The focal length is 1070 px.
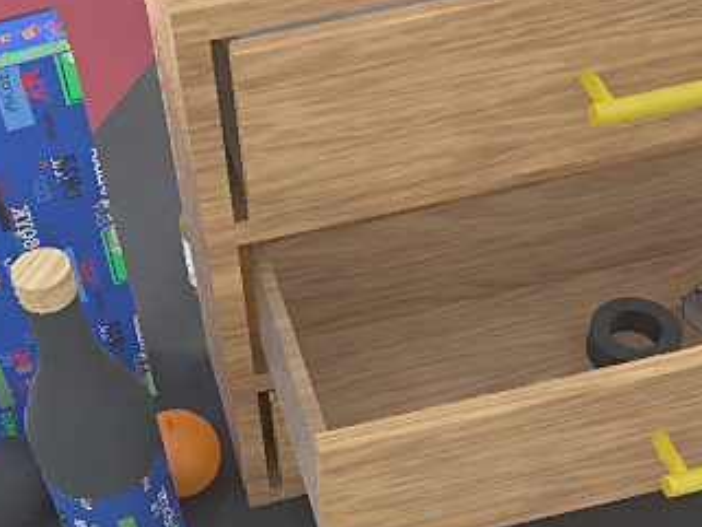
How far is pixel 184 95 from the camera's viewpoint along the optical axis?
1.719 feet

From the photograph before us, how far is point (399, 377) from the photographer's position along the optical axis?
66.9cm

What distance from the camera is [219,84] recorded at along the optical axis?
60.7 centimetres

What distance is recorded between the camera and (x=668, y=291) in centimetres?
71.7

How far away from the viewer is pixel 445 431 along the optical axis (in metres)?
0.513

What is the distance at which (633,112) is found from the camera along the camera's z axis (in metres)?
0.551

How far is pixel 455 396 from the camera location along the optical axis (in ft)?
2.155

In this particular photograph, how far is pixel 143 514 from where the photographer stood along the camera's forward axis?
63.1 centimetres
